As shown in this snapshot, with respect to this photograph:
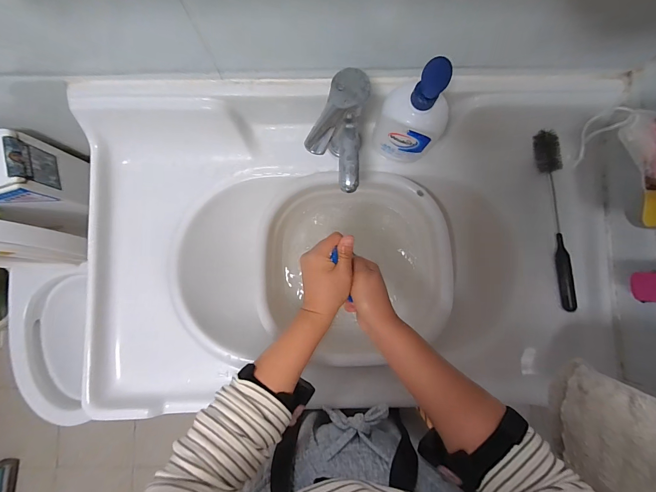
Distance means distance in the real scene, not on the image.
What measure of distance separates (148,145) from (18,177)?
0.25m

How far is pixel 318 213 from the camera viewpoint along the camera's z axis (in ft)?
1.97

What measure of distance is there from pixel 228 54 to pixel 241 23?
0.167 feet

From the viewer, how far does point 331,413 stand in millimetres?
464

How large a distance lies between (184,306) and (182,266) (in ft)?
0.22

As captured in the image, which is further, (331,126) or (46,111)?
(46,111)

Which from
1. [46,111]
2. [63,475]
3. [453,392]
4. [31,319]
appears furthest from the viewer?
[63,475]

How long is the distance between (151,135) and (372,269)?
417mm

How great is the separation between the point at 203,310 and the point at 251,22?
42.2cm

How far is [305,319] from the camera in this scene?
0.37 meters

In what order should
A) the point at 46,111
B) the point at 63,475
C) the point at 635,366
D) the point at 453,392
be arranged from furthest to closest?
1. the point at 63,475
2. the point at 46,111
3. the point at 635,366
4. the point at 453,392

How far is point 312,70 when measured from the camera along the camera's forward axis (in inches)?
16.95

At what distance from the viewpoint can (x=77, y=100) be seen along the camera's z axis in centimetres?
45.8

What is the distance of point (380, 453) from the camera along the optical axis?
383 mm

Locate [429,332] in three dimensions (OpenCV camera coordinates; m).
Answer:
(0.167, 0.143, 0.516)

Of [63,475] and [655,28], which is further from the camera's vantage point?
[63,475]

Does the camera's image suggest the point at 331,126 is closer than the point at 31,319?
Yes

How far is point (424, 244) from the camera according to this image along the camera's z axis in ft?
1.82

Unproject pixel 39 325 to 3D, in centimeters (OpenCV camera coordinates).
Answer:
(-84.1, 23.0, 91.4)

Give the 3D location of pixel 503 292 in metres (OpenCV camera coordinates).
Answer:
(0.305, 0.081, 0.545)

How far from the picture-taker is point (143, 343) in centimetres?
50.2

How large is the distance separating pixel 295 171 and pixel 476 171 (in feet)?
1.04

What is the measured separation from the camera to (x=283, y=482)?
1.175 feet
